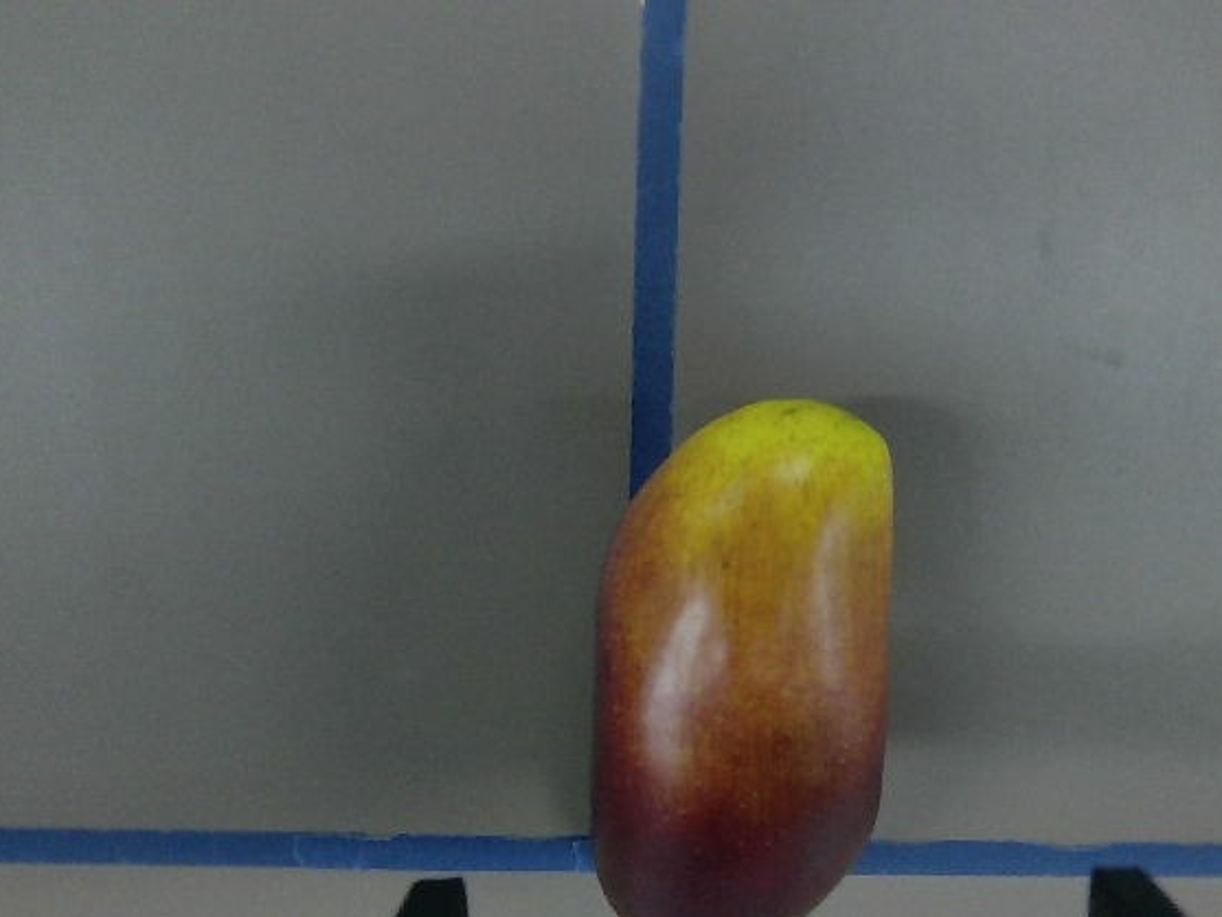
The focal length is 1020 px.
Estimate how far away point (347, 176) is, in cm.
22.7
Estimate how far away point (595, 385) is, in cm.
23.6
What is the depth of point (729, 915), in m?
0.204
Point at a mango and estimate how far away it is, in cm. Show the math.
Pixel: (747, 569)
Edge pixels: (597, 670), (884, 680)
Size in pixels = sqrt((884 - 597)^2 + (680 - 670)^2) = 287 px
Actual size ≈ 5.8 cm
Distance from the camera = focal length * actual size / size in pixels = 1020 * 5.8 / 287 = 20.6 cm
